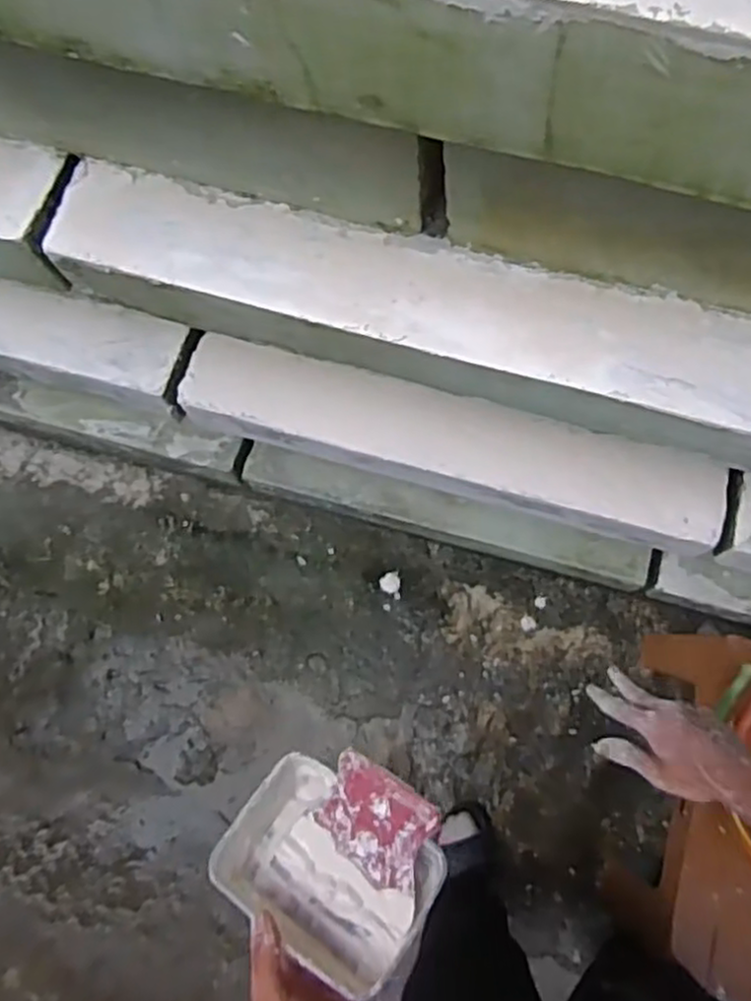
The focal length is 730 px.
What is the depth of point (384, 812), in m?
0.581
